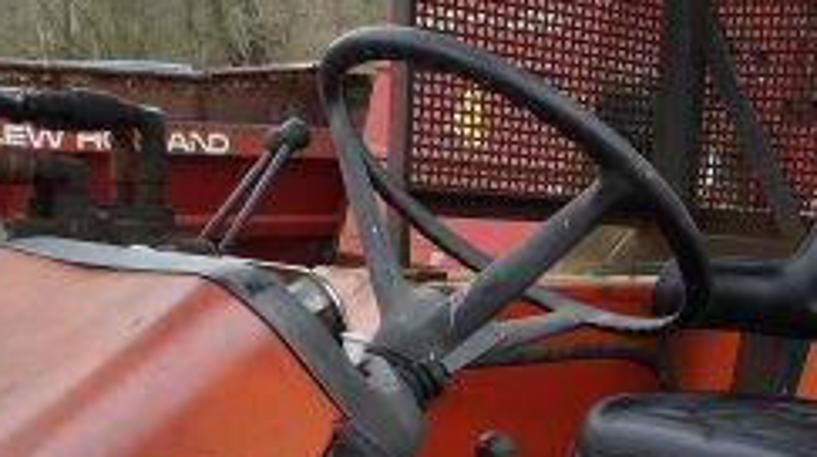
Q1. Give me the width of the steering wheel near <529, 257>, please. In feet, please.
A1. 1.2 feet

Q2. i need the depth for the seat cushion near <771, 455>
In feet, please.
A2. 8.0 feet

